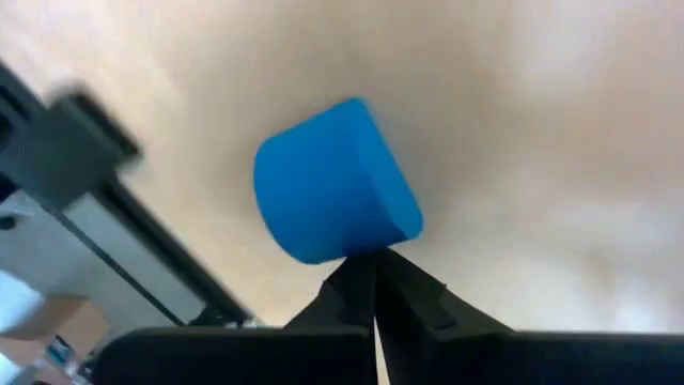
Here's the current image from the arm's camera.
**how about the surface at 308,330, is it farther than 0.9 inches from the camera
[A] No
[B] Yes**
[B]

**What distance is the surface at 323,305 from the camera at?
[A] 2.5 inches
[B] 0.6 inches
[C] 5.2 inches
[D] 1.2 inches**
[A]

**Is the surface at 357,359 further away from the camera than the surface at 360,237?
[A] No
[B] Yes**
[A]

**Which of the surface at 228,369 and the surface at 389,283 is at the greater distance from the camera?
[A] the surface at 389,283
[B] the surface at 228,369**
[A]

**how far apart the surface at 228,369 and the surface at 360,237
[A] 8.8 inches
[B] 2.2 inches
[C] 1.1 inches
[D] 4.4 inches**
[B]

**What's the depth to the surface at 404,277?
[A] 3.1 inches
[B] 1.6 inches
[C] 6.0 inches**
[A]

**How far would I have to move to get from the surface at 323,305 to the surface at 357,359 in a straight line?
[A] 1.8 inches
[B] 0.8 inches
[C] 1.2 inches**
[C]

